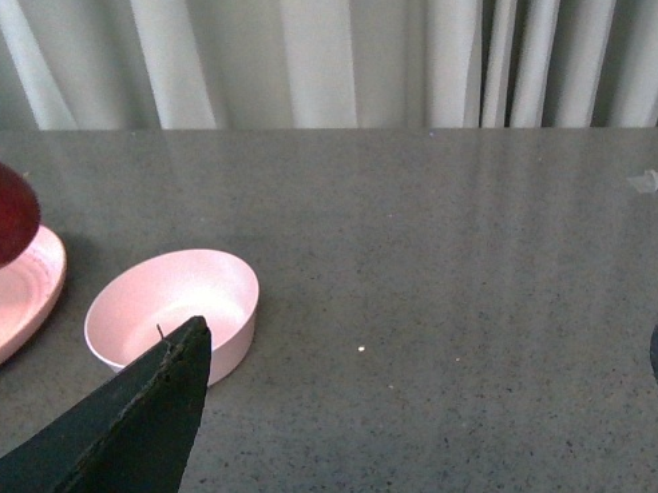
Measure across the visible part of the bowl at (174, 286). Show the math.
Physical size ~ 11.9 cm
Opposite edges: (95, 299), (253, 324)
Size in pixels = sqrt((253 - 95)**2 + (324 - 299)**2) = 160 px
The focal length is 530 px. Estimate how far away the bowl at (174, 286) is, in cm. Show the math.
Depth = focal length * physical size / size in pixels = 530 * 11.9 / 160 = 39.4 cm
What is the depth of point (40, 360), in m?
0.39
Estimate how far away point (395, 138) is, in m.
0.71
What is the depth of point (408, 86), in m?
0.69
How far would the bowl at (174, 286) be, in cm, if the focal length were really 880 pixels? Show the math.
Depth = focal length * physical size / size in pixels = 880 * 11.9 / 160 = 65.5 cm
